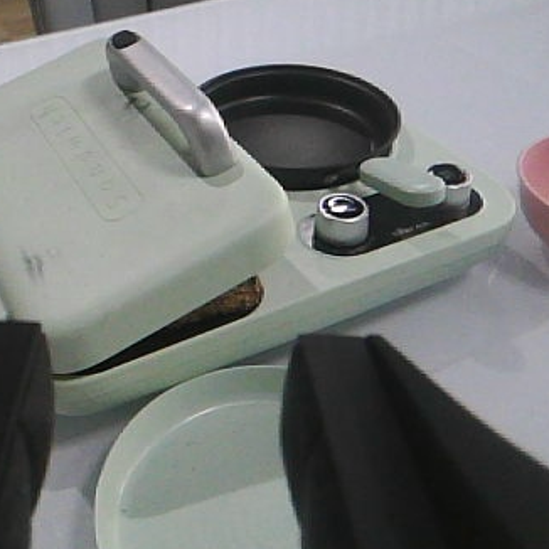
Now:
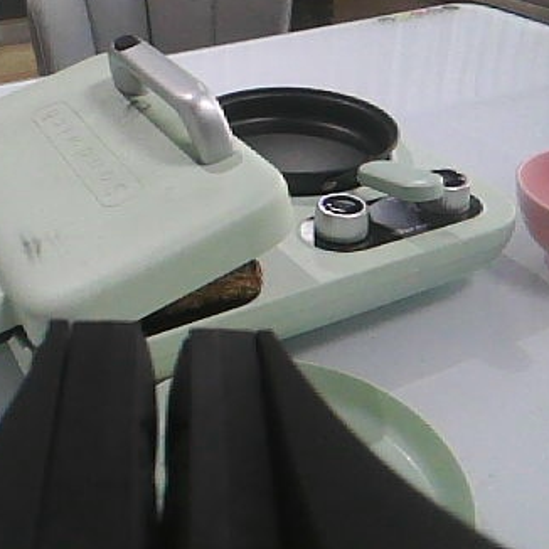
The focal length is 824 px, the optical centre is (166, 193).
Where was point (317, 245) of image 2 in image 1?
[317, 246]
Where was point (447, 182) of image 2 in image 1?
[448, 180]
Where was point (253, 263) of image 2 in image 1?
[253, 279]
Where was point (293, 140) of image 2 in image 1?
[293, 122]
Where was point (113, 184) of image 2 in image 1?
[114, 195]
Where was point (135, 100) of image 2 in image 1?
[134, 97]
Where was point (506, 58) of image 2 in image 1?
[510, 13]
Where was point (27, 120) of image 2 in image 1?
[25, 116]
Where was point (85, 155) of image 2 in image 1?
[84, 161]
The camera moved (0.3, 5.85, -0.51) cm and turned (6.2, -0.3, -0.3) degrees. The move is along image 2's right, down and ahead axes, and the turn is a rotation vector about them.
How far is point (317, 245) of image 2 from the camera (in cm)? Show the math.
Match in image 1: (317, 246)
Lens distortion: small
Without the rotation = (317, 246) rotated by (-6.2, 0.3, 0.3) degrees = (323, 337)
Parallax in y = 337 − 245 = 92 px
Pixels from centre = 337 − 193 = 144 px
Depth = (focal length × move down − pixels from centre × move ahead) ÷ parallax = (824 × 5.85 − 144 × (-0.51)) ÷ 92 = (4820.4 − (-73.44)) ÷ 92 = 4893.84 ÷ 92 = 53.2 cm
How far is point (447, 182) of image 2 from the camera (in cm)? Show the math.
Match in image 1: (448, 180)
Lens distortion: small
Without the rotation = (448, 180) rotated by (-6.2, 0.3, 0.3) degrees = (454, 271)
Parallax in y = 271 − 182 = 89 px
Pixels from centre = 271 − 193 = 78 px
Depth = (focal length × move down − pixels from centre × move ahead) ÷ parallax = (824 × 5.85 − 78 × (-0.51)) ÷ 89 = (4820.4 − (-39.78)) ÷ 89 = 4860.18 ÷ 89 = 54.6 cm
